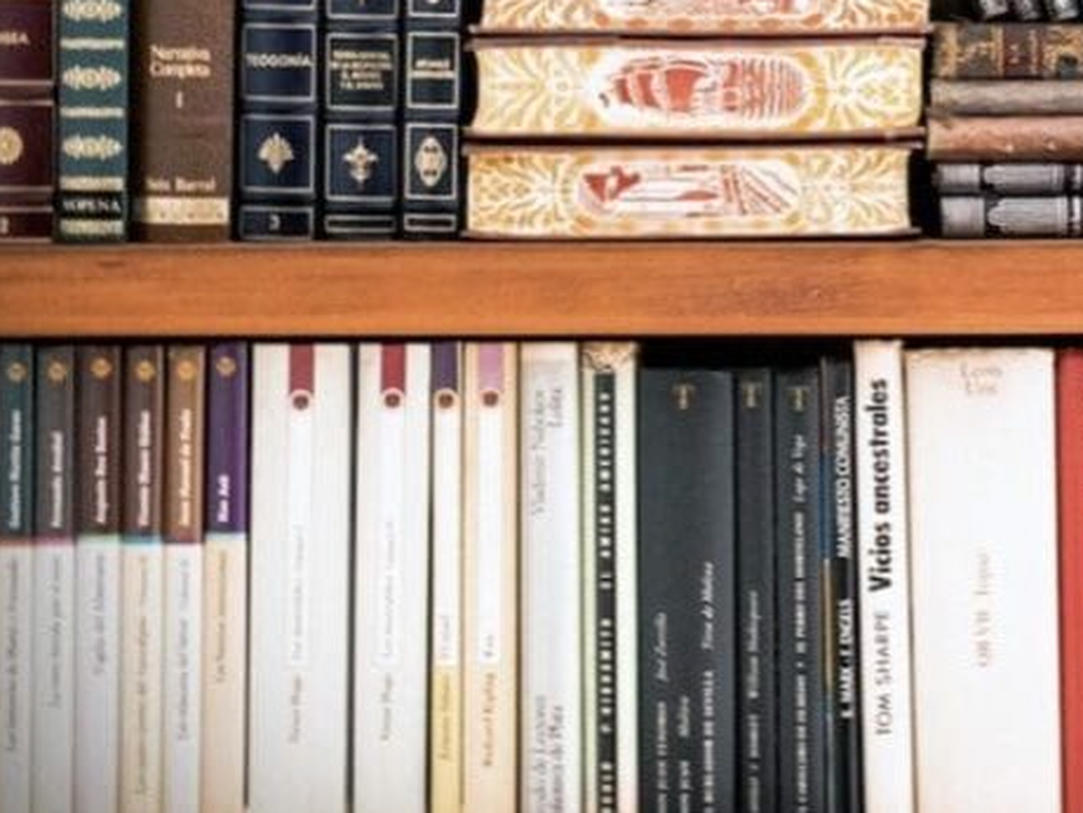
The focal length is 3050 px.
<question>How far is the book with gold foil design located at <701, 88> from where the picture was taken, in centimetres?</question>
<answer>119.8 centimetres</answer>
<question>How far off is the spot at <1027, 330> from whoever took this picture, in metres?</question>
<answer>1.184 metres</answer>
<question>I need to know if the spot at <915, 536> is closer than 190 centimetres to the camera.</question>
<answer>Yes</answer>
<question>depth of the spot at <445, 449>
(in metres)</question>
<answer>1.203 metres</answer>
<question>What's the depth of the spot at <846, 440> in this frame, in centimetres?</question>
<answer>120.3 centimetres</answer>
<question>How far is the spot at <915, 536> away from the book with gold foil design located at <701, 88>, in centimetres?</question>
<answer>19.6 centimetres</answer>
